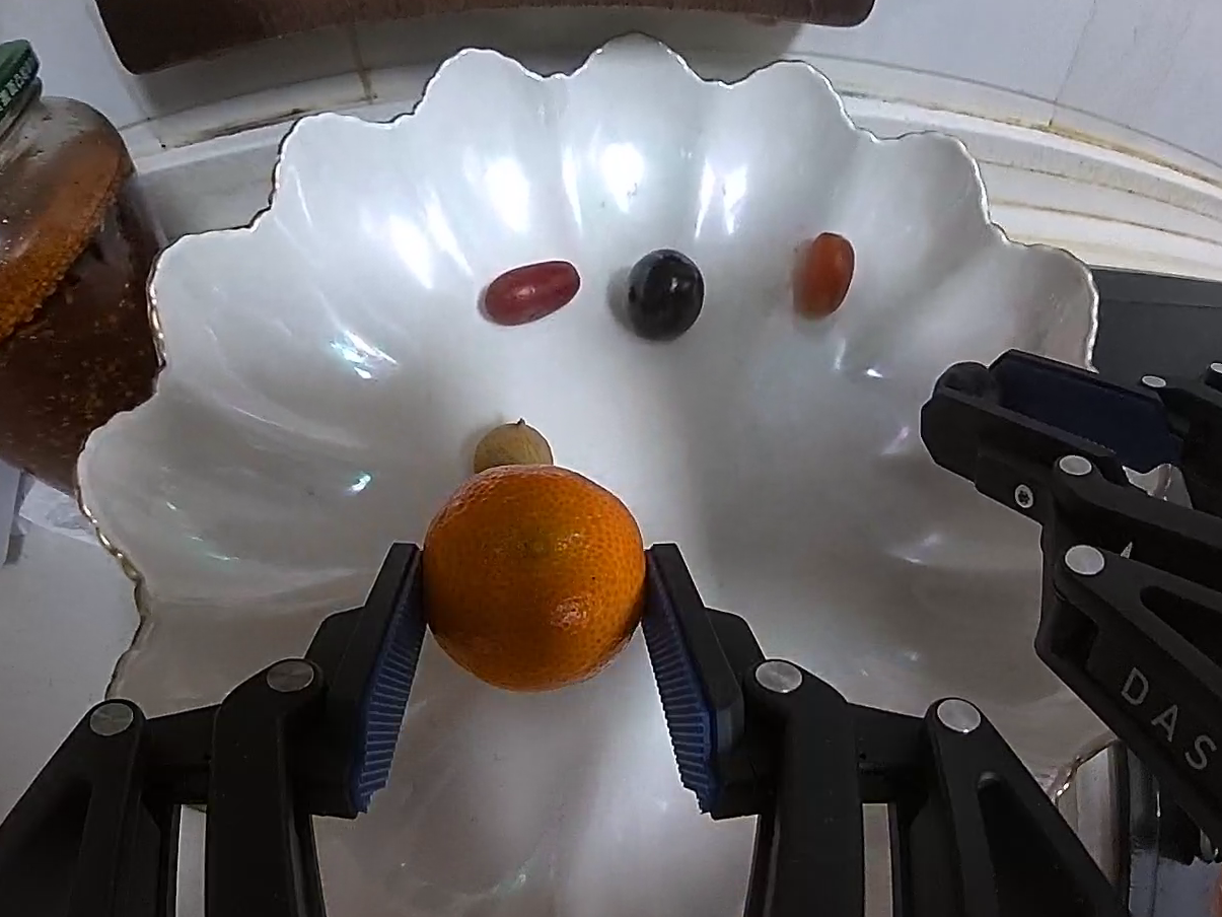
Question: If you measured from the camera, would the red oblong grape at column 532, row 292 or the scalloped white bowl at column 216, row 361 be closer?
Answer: It looks like the scalloped white bowl is nearer.

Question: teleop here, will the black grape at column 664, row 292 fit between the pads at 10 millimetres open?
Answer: no

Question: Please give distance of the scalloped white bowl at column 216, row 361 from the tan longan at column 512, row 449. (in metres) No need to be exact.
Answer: My estimate is 0.09 metres.

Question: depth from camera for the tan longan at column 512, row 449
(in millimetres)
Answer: Close to 166 millimetres.

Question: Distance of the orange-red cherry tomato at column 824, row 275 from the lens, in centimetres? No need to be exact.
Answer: I'd say 20 centimetres.

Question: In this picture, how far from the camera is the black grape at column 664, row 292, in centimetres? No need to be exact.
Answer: Maybe 19 centimetres.

